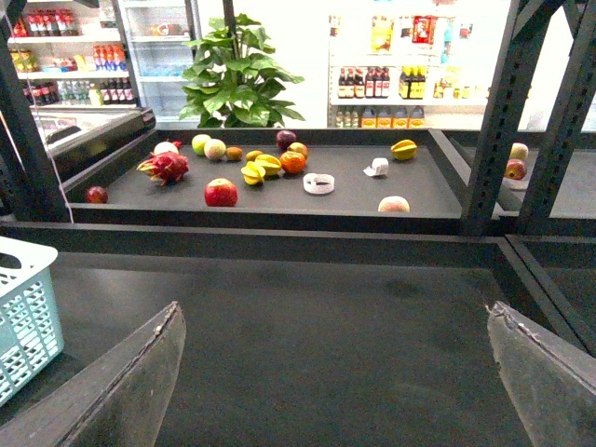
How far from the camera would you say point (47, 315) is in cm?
57.8

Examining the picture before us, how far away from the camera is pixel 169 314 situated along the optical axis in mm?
88

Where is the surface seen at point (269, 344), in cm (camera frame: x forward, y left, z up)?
(64.2, 5.0, -20.1)

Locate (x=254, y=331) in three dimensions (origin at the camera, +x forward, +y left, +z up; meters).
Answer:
(0.669, 0.079, -0.186)

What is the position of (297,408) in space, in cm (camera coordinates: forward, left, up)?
(53.8, 0.1, -26.3)

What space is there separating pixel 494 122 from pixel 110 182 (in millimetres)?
1163

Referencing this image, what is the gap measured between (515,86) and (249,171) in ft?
2.627

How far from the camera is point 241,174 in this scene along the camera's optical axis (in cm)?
129.9

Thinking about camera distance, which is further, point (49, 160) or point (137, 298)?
point (49, 160)

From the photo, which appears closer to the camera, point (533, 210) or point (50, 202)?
point (533, 210)

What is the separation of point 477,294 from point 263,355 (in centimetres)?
44.0

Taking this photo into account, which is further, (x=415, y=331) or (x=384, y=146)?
(x=384, y=146)

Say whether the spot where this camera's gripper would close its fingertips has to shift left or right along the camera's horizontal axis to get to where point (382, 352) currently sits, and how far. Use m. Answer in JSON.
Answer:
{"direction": "right", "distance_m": 0.133}

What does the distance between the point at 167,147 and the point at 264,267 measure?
81.3cm

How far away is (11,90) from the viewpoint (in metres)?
0.789

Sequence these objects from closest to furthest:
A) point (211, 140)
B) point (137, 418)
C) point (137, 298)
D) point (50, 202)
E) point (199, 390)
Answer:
point (137, 418)
point (199, 390)
point (137, 298)
point (50, 202)
point (211, 140)

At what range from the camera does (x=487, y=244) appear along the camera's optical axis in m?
0.786

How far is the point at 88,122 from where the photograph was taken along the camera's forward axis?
4.733ft

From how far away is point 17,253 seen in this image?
55.6cm

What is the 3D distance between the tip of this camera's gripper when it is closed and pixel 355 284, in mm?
690

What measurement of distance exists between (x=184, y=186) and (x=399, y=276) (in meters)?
0.769

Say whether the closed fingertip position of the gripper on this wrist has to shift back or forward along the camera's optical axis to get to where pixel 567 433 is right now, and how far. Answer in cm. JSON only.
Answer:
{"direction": "back", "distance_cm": 2.7}

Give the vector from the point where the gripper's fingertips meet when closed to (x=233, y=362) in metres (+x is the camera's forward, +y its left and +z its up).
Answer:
(0.510, 0.115, -0.200)

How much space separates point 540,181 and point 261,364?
666mm

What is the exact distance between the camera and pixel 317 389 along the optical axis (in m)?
0.563

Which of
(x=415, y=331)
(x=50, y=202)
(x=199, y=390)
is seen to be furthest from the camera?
(x=50, y=202)

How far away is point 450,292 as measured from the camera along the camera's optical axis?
74.4 centimetres
